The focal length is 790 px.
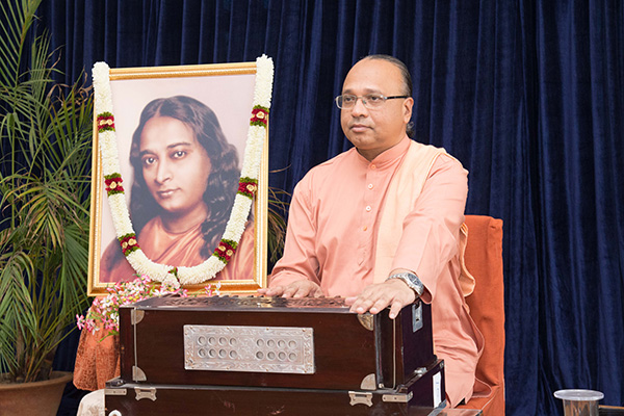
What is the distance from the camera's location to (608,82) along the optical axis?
403 centimetres

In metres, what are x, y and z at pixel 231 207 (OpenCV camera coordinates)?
(-0.39, 0.00, 3.79)

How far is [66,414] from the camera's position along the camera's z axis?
4.94 m

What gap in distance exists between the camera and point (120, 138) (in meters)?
3.95

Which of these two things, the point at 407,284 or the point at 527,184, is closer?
the point at 407,284

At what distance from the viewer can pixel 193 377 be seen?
7.15 feet

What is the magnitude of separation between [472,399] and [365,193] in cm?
88

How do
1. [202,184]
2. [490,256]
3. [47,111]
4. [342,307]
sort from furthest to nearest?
[47,111], [202,184], [490,256], [342,307]

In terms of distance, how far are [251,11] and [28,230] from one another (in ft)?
6.12

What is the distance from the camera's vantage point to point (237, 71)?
3869 mm

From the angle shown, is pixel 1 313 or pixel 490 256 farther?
pixel 1 313

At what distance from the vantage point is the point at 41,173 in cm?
513

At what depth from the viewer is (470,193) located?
4.32m

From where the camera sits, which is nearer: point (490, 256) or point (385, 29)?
point (490, 256)

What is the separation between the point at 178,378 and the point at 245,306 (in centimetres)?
29

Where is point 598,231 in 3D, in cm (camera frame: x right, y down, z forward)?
(146, 12, 403)

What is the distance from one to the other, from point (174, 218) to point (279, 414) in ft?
6.26

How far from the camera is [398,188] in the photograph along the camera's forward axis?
2.98 m

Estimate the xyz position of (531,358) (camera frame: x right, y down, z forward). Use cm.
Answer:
(116, 80, 418)

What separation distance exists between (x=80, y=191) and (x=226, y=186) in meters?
1.26

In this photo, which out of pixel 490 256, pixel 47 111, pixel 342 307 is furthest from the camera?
pixel 47 111

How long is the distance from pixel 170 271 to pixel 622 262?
7.43ft

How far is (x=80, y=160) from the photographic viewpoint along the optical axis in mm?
4664
